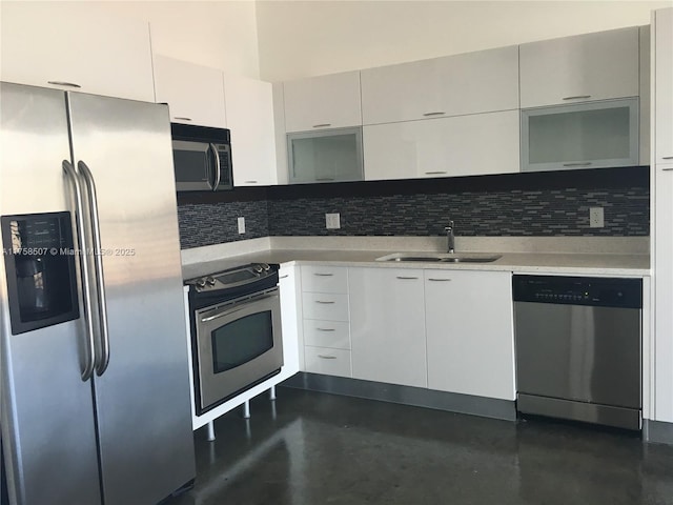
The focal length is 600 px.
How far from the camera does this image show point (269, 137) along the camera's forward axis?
4.16 metres

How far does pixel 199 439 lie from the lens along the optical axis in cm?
329

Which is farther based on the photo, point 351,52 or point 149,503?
point 351,52

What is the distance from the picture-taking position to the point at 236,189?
14.1 ft

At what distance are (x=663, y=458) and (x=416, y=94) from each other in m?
2.37

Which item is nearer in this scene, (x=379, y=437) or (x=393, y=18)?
(x=379, y=437)

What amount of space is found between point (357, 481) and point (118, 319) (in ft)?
4.34

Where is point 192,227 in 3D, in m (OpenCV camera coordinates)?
(-0.94, -0.16, 3.90)

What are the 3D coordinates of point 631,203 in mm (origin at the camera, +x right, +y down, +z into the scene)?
(1697, -281, 3432)

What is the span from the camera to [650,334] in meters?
2.95

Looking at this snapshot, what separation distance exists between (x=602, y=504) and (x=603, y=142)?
1.83 meters

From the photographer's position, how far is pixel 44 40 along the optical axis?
2.39 m

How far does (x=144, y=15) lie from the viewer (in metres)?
3.58

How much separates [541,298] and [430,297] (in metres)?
0.61

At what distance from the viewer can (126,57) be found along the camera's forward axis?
9.11 feet

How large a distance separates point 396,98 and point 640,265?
67.2 inches

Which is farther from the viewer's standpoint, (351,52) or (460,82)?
(351,52)

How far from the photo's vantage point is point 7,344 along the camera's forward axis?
194cm

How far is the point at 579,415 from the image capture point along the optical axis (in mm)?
3162

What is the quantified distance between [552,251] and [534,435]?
114 centimetres

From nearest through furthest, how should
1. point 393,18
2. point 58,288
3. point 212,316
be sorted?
point 58,288 < point 212,316 < point 393,18

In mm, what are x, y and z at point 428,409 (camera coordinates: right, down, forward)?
(552, 944, 3580)

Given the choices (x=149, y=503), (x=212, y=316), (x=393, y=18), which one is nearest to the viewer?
(x=149, y=503)
